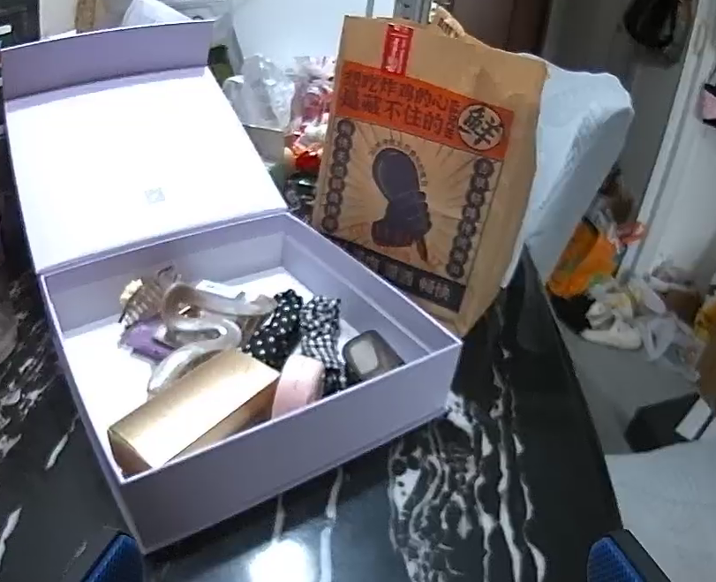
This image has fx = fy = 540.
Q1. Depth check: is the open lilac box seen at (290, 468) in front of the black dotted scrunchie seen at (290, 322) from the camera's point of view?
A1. Yes.

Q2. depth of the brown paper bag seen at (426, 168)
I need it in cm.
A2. 40 centimeters.

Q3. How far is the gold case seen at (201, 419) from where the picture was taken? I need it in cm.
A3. 28 centimeters.

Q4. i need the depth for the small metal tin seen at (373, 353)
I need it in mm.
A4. 342 millimeters.

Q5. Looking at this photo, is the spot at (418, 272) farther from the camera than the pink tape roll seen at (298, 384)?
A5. Yes.

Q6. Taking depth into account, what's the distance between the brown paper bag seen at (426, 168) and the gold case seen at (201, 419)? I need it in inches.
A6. 10 inches.

